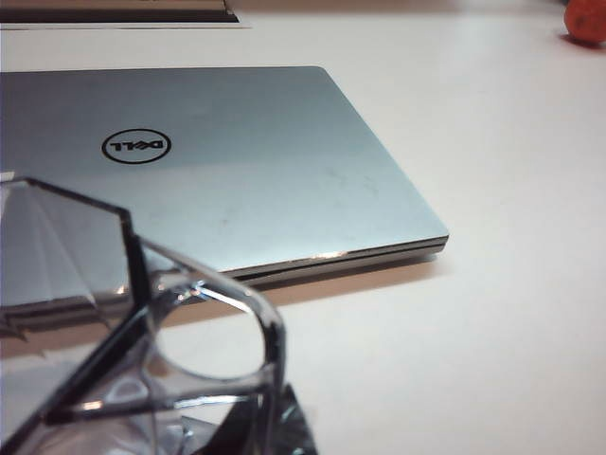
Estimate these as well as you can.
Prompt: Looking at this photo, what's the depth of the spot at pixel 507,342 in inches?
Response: 8

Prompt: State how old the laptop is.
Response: I can't tell the laptop's age from this photo.

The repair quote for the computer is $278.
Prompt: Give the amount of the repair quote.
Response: The repair quote is $278.

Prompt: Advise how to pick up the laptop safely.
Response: Keep it closed and support its base.

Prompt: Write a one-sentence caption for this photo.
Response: A closed silver laptop rests on a white surface behind a clear plastic gripper.

